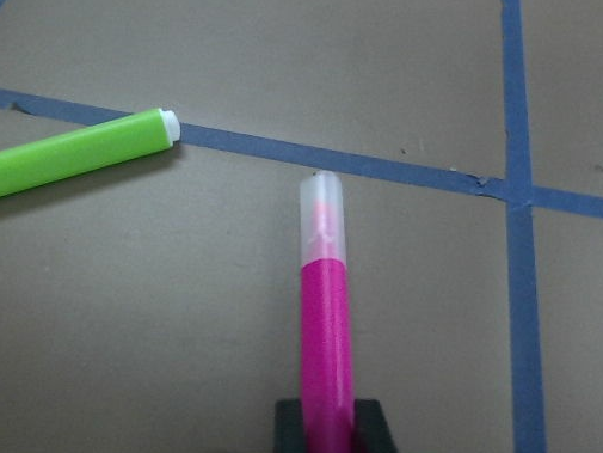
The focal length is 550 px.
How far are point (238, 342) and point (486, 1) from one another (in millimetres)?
215

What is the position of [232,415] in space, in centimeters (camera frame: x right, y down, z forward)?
(-2.1, 5.8, 16.8)

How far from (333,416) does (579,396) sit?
0.09m

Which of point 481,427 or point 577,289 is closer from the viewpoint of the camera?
point 481,427

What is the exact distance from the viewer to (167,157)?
219mm

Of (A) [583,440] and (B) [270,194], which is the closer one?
(A) [583,440]

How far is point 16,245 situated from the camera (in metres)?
0.19

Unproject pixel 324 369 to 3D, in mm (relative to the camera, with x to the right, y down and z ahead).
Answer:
(6, 41, 156)

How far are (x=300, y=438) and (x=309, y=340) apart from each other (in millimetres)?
35

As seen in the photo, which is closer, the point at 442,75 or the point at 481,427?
the point at 481,427

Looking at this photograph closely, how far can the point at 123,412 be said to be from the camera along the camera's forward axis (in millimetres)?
167

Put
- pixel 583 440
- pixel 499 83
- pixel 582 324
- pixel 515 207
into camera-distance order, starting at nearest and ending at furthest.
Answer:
pixel 583 440 → pixel 582 324 → pixel 515 207 → pixel 499 83

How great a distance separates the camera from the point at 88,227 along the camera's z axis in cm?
19.9

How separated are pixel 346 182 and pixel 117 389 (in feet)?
0.37

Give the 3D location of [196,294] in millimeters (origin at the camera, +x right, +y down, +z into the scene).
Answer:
(-36, 23, 189)

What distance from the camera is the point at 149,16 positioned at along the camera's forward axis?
0.26 metres

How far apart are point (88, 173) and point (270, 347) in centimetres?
9.8

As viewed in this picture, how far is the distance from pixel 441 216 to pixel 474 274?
0.03m

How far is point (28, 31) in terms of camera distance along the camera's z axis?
251mm

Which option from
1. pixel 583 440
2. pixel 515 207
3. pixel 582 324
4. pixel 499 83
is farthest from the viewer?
pixel 499 83

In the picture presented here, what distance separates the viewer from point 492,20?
0.904 feet

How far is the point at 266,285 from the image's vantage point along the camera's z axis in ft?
0.63

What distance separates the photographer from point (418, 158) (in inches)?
8.93
